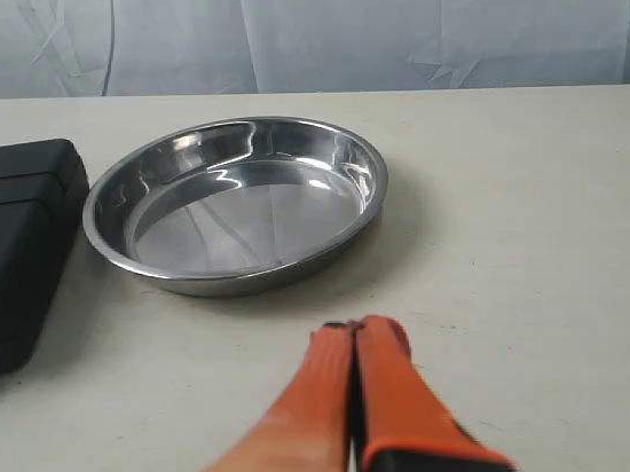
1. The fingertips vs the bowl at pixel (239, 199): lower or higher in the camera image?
Lower.
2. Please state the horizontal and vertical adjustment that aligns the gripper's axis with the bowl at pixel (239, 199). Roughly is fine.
0.10 m left, then 0.09 m down.
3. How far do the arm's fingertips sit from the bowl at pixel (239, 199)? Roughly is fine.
0.40 m.
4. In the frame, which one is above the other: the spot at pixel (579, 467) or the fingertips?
The fingertips.
